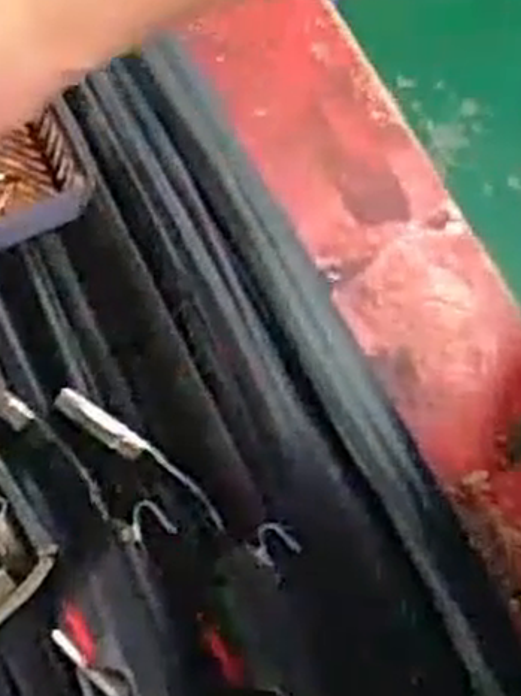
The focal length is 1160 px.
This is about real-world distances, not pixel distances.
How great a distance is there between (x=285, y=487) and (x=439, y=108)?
0.995m

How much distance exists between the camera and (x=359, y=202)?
0.752 m

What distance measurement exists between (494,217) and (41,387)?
1095mm

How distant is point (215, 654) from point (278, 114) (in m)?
0.336

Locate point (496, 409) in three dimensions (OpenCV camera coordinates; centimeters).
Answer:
(14.2, 3.6, 74.0)

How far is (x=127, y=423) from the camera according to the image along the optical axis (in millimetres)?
649

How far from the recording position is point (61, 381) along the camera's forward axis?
2.101ft

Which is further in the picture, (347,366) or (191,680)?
(347,366)

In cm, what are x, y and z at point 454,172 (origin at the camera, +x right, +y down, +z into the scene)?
(25.6, -23.4, 156.5)

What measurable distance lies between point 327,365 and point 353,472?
2.59 inches

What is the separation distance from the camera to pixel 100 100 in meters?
0.661

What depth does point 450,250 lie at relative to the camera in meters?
0.752

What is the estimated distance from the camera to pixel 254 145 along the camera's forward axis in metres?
0.741

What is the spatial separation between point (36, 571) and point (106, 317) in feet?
0.529

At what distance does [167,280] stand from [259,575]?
0.175 meters

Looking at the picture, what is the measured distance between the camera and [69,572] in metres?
0.609

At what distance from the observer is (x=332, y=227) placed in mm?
748

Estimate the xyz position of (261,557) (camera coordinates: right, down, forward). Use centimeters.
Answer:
(0.0, 10.9, 63.0)

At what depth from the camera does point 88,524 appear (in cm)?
61.0
